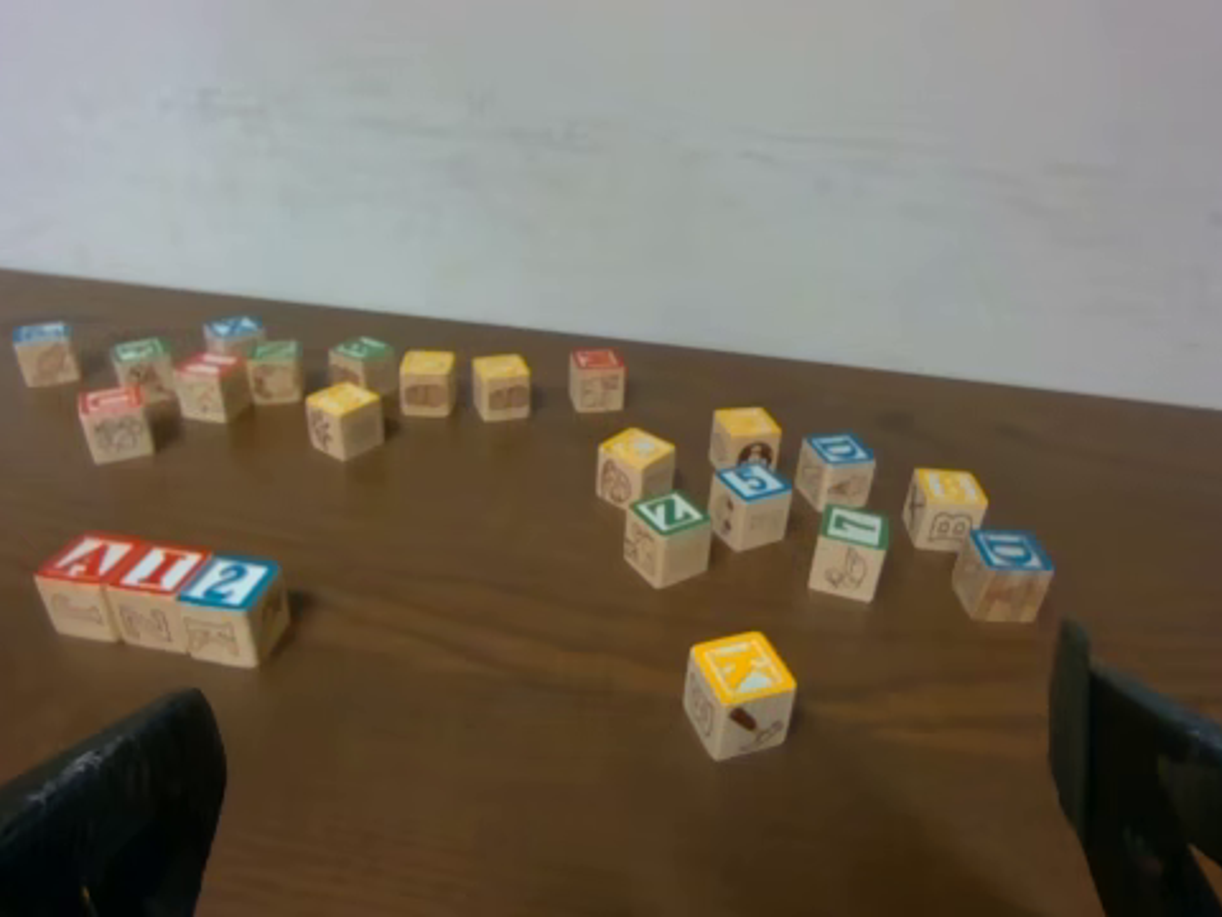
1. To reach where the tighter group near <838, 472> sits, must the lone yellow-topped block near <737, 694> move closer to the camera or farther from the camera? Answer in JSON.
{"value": "farther"}
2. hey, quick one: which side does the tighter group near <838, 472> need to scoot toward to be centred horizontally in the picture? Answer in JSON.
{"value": "left"}
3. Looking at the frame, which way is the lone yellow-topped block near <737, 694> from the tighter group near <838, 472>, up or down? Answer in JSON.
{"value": "down"}
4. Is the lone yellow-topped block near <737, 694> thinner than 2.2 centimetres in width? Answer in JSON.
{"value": false}
